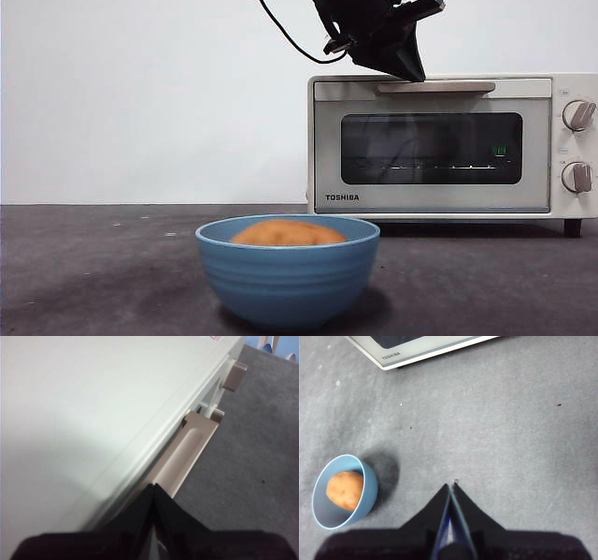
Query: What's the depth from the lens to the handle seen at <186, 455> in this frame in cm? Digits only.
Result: 15.1
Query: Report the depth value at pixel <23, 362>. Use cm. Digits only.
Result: 17.0
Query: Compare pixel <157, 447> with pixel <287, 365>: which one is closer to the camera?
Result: pixel <157, 447>
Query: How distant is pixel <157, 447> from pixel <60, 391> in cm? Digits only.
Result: 8.3
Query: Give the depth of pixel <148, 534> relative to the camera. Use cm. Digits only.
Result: 10.6
